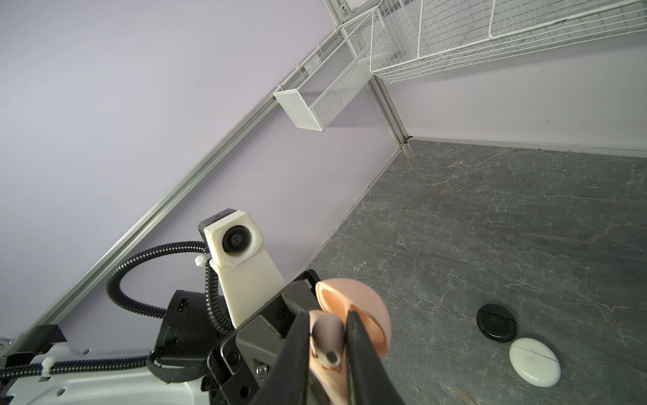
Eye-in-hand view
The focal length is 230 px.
Looking through the camera, pixel (586, 108) is about 404 mm away.
Measured point to point, pixel (326, 40) and pixel (219, 251) are 615 mm apart.
The camera sees pixel (326, 40) at a depth of 603 mm.
The extra depth of pixel (81, 123) over pixel (219, 251) is 277 mm.
